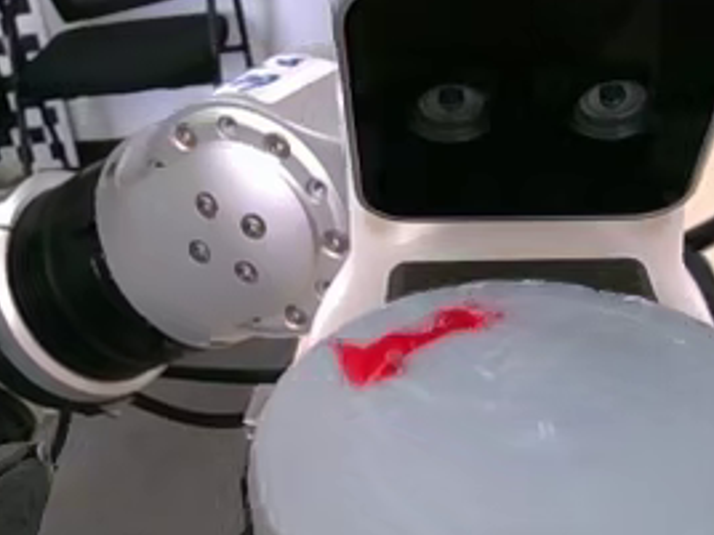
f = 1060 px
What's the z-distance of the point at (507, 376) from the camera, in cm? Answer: 8.3
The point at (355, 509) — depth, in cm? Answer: 7.1
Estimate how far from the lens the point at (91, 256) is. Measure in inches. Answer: 9.9
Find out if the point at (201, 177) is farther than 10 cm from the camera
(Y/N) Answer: Y.
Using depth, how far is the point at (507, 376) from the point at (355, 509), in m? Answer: 0.019
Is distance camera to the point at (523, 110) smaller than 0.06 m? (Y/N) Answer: N.
